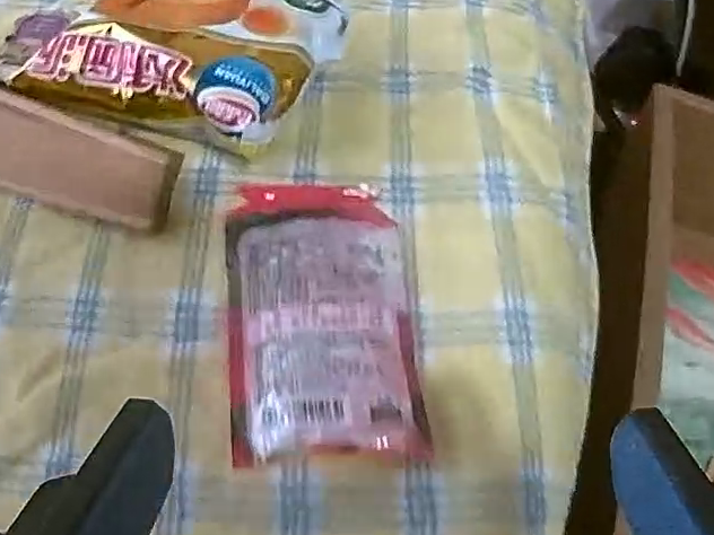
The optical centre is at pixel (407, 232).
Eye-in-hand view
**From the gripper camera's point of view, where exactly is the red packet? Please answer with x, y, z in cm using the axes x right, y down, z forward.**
(-1.7, 2.4, 17.3)

